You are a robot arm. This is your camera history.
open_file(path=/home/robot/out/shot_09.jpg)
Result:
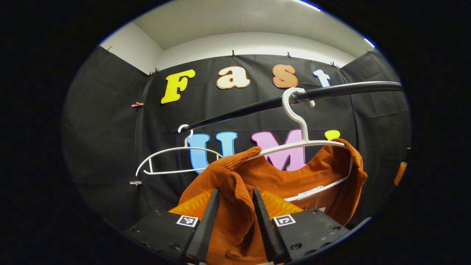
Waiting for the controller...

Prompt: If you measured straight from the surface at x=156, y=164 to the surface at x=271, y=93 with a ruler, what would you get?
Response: Approximately 39.1 in.

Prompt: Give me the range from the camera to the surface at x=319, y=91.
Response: It's roughly 4.9 in from the lens.

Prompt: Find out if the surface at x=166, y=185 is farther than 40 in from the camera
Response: No.

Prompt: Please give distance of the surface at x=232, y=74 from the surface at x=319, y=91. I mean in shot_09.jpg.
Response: I'd say 31.1 in.

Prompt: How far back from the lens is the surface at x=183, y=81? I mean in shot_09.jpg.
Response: Looks like 30.7 in.

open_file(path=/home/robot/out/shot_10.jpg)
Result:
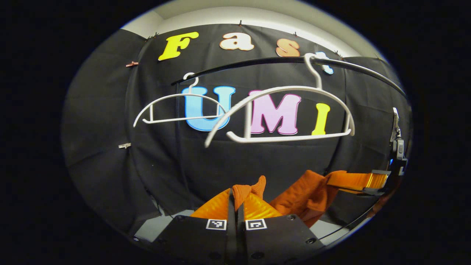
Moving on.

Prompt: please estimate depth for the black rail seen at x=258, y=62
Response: Roughly 8.0 in.

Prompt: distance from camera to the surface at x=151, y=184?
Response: The camera is 30.9 in from the surface at x=151, y=184.

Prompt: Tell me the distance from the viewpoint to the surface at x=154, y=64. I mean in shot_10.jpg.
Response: Estimated at 21.6 in.

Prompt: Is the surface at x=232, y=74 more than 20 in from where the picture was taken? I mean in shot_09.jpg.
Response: Yes.

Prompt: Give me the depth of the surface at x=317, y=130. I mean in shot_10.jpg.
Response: Close to 27.7 in.

